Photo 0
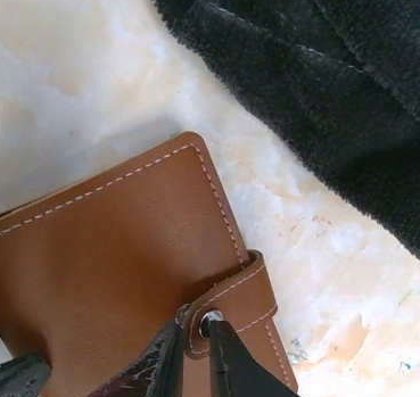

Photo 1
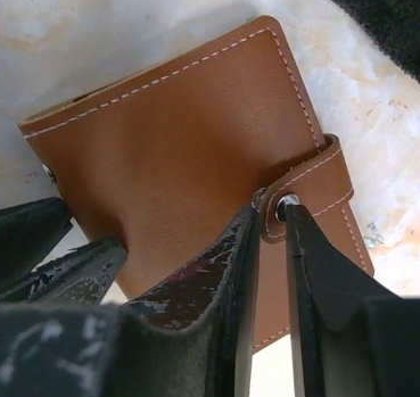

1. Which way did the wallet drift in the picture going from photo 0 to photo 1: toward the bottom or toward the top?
Toward the top
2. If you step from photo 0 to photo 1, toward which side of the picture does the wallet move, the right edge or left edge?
Right edge
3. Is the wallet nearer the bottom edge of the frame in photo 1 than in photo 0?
No
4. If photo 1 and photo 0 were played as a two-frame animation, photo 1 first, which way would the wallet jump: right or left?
Left
